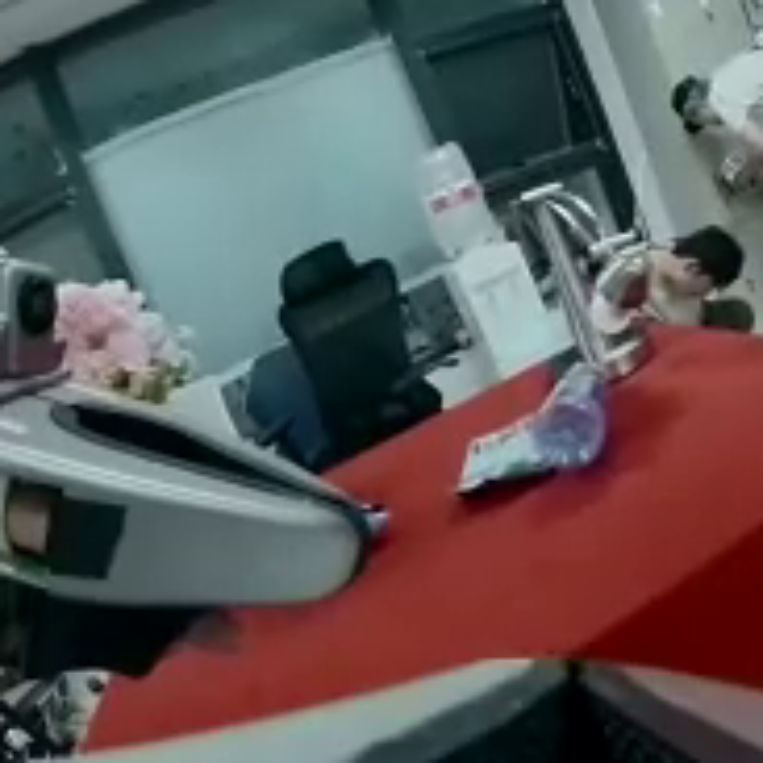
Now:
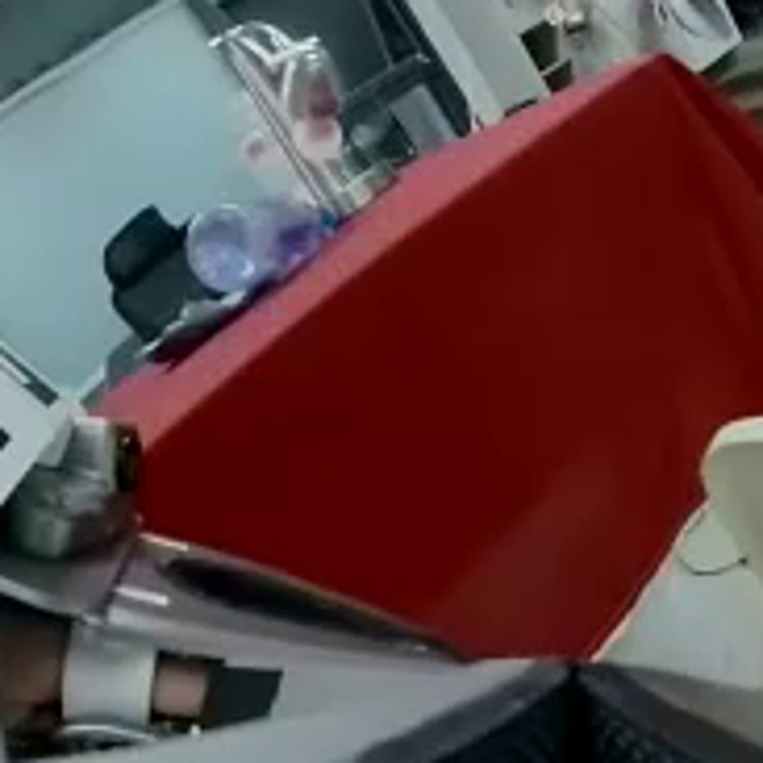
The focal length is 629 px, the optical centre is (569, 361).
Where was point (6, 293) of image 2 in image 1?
[174, 275]
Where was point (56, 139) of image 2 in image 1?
[250, 147]
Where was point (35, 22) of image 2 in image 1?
[252, 34]
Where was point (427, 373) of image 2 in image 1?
out of view
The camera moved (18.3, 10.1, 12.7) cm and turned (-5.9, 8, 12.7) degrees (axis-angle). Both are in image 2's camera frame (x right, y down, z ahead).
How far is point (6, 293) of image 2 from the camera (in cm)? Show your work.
Match in image 1: (174, 275)
Lens distortion: too large to triangulate
Depth by eye ≈ 224.6 cm
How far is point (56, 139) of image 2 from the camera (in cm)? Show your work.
Match in image 1: (250, 147)
Lens distortion: too large to triangulate
Depth by eye ≈ 230.1 cm
